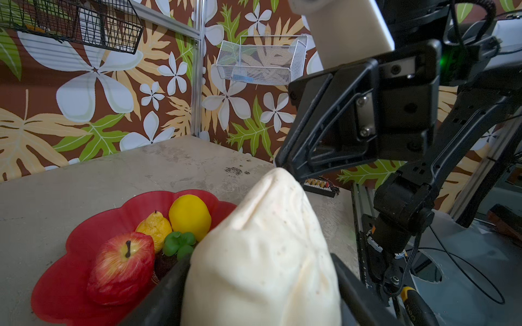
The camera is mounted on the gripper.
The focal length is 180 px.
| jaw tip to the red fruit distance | 0.20 m |
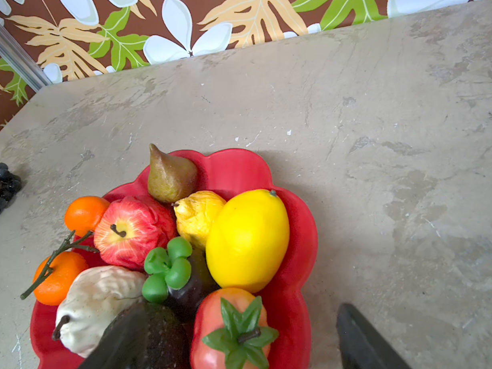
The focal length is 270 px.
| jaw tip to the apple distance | 0.17 m |
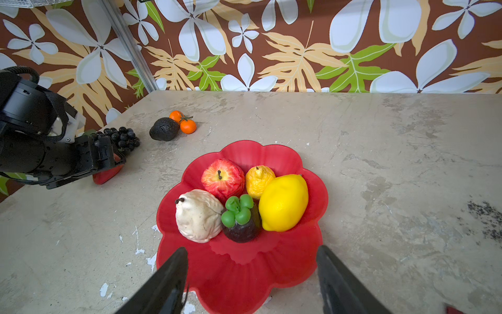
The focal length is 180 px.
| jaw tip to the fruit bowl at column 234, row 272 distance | 0.17 m |
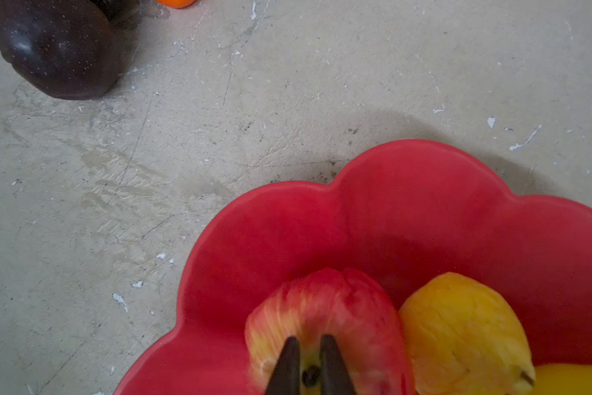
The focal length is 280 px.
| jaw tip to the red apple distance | 0.02 m |
